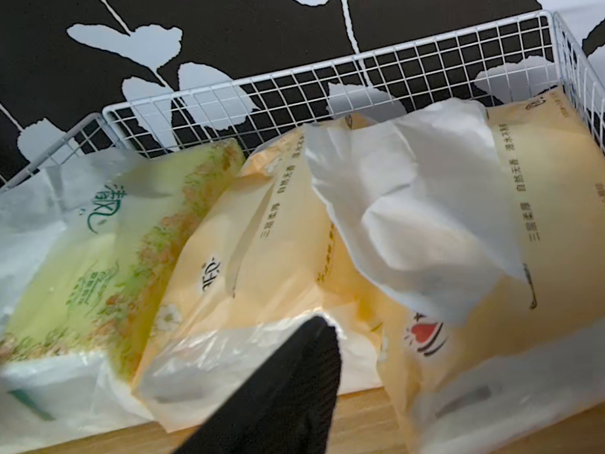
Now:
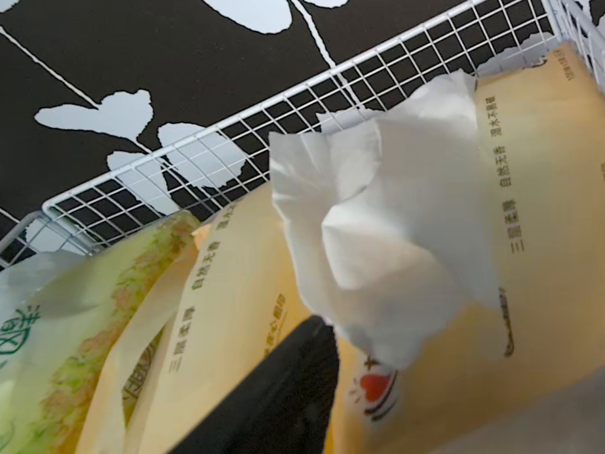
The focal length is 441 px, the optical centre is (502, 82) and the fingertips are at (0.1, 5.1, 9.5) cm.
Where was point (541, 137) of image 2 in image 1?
[547, 157]
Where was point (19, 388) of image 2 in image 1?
[119, 240]
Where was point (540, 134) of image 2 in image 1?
[546, 154]
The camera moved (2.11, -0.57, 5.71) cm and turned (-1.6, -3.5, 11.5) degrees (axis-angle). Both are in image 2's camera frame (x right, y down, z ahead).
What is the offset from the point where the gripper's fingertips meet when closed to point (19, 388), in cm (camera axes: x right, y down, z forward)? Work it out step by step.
Same point in image 1: (119, 240)
Lens distortion: small
Corrected for the turn = (119, 240) rotated by (1.6, 3.5, -11.5) degrees = (203, 285)
Shift in x = 203 − 19 = 184 px
Pixels from centre = 203 − 502 = -299 px
Depth = (focal length × move right − pixels from centre × move ahead) ÷ shift = (441 × 2.11 − (-299) × 5.71) ÷ 184 = (930.51 − (-1707.29)) ÷ 184 = 2637.8 ÷ 184 = 14.3 cm
Right of the camera ≈ -15.7 cm
Down from the camera ≈ 9.3 cm
From the fingertips = (right, down, depth) − fingertips = (-15.7, 9.3, 14.3) − (0.1, 5.1, 9.5) = (-15.8, 4.2, 4.8) cm
Is that point where the fingertips would close? no
